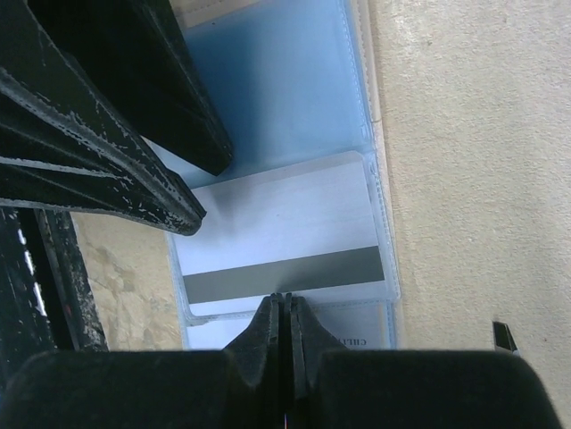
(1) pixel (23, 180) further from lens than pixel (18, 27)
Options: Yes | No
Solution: Yes
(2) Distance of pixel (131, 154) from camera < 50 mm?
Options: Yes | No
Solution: No
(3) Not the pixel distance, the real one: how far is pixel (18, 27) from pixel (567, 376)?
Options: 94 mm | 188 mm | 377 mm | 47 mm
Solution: 188 mm
